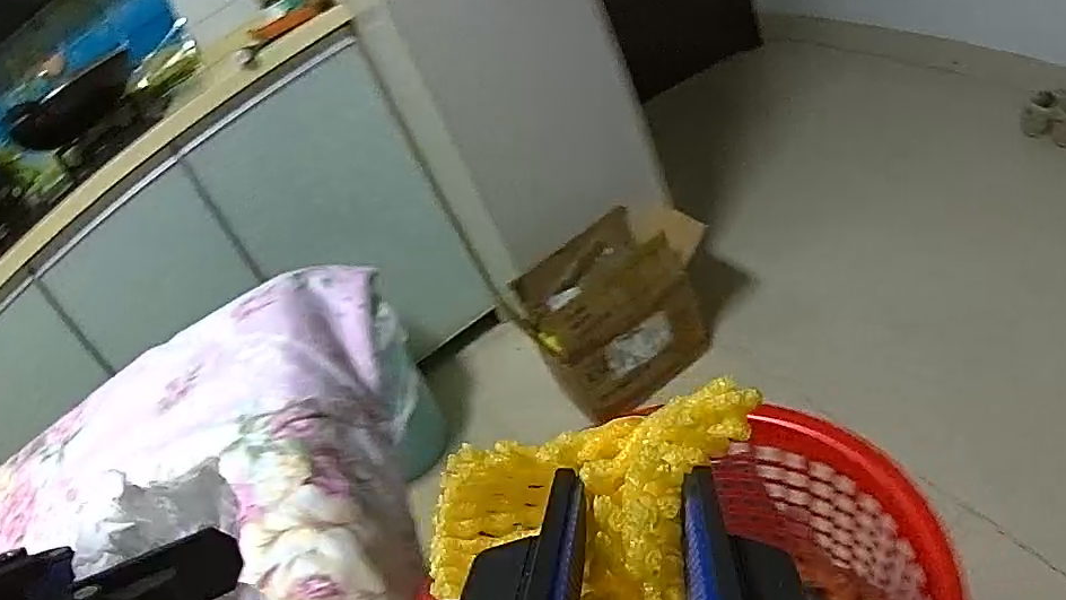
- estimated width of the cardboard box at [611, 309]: 0.287 m
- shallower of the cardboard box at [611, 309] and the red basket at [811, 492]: The red basket
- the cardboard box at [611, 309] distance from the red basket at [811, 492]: 0.850 m
